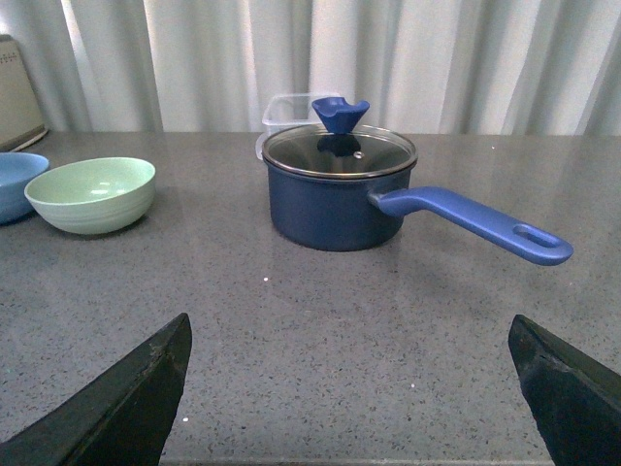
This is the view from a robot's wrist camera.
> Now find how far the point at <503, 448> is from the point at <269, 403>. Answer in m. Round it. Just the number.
0.15
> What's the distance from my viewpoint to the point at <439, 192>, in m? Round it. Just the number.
0.32
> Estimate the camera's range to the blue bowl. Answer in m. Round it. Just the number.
0.42
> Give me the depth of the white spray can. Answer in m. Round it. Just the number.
can't see any white spray can
